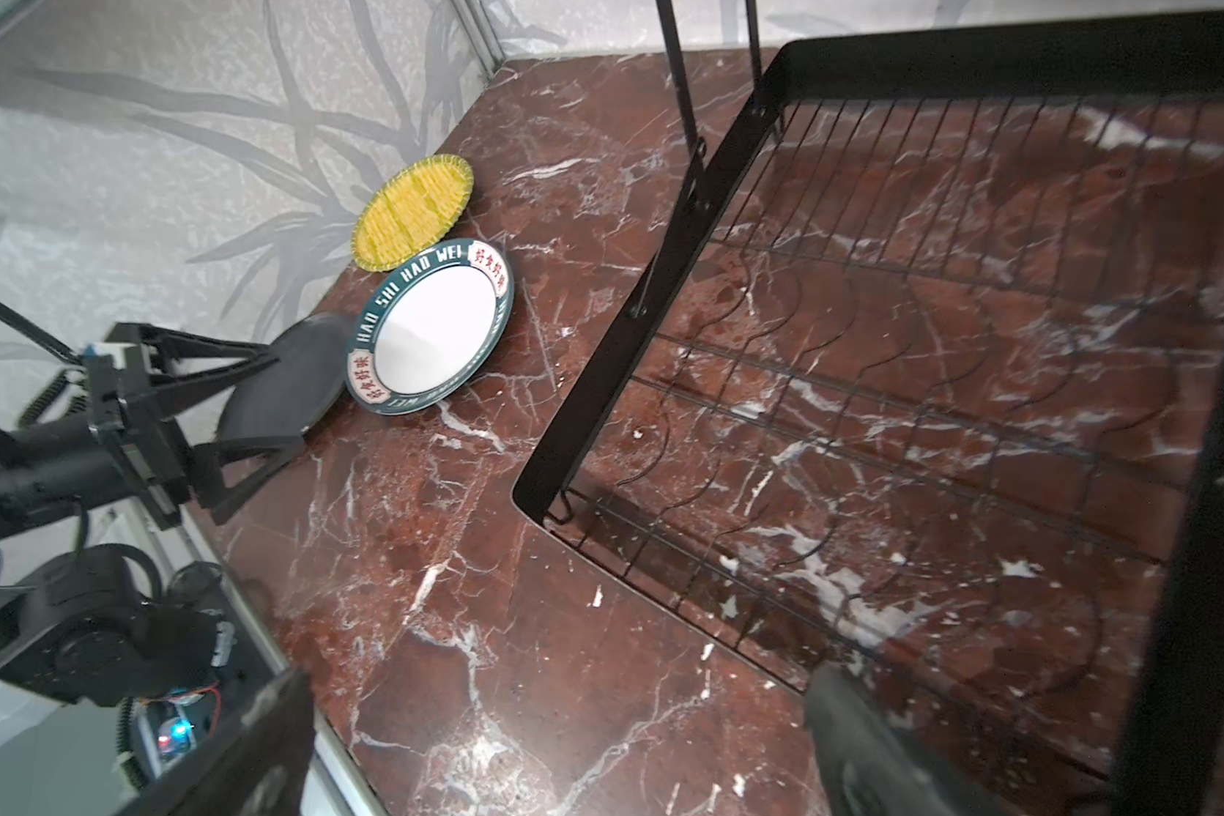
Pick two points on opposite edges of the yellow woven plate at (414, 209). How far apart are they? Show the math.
Physical size ≈ 18.1 cm
Edges: (353, 258), (470, 166)
Size in the image = √((470 − 353)² + (258 − 166)²) = 149 px
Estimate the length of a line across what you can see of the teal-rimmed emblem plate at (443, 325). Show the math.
Physical size ≈ 20.1 cm
Edges: (365, 406), (493, 246)
Size in the image = √((493 − 365)² + (406 − 246)²) = 205 px
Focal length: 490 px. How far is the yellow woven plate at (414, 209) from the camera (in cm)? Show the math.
Depth = focal length × physical size / size in the image = 490 × 18.1 / 149 = 59.5 cm
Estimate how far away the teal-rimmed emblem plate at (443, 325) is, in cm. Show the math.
Depth = focal length × physical size / size in the image = 490 × 20.1 / 205 = 48.0 cm
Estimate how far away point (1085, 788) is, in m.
0.211
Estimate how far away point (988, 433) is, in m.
0.283
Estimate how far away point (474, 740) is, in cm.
32.3
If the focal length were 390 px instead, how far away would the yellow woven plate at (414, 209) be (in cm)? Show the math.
Depth = focal length × physical size / size in the image = 390 × 18.1 / 149 = 47.4 cm
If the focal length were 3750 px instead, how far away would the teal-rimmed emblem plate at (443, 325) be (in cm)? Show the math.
Depth = focal length × physical size / size in the image = 3750 × 20.1 / 205 = 367.7 cm
